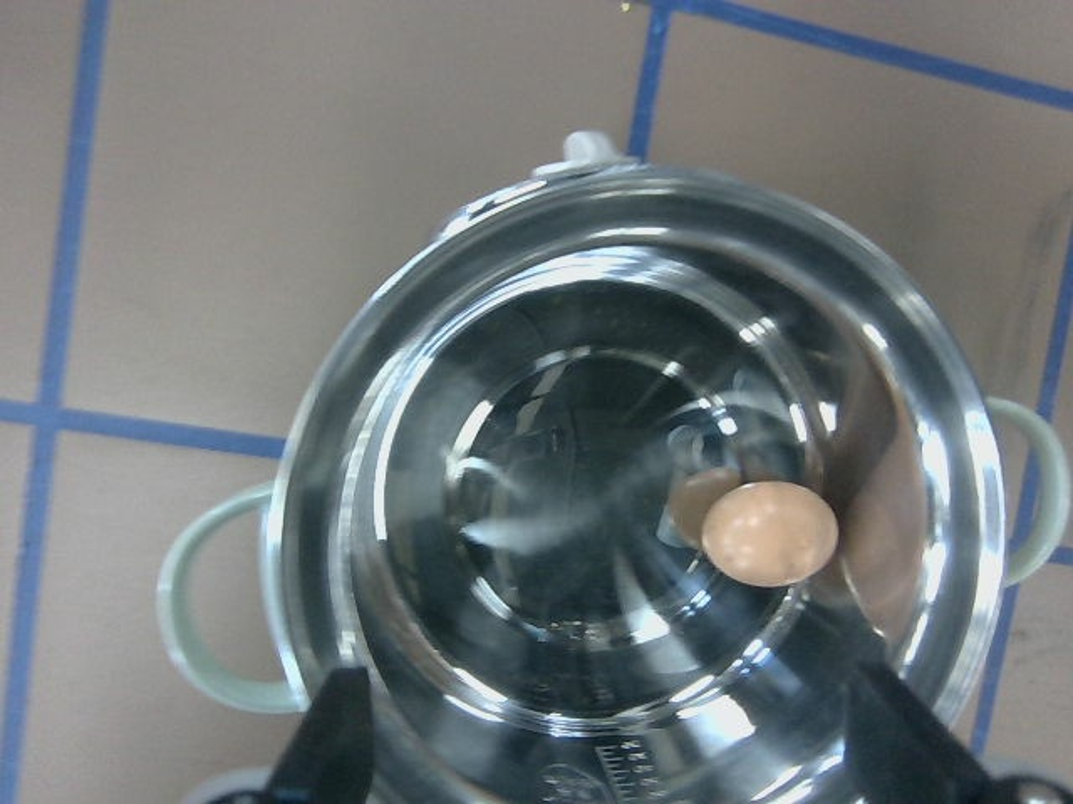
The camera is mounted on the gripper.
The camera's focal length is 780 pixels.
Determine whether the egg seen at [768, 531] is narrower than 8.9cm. Yes.
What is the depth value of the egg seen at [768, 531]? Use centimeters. 31.2cm.
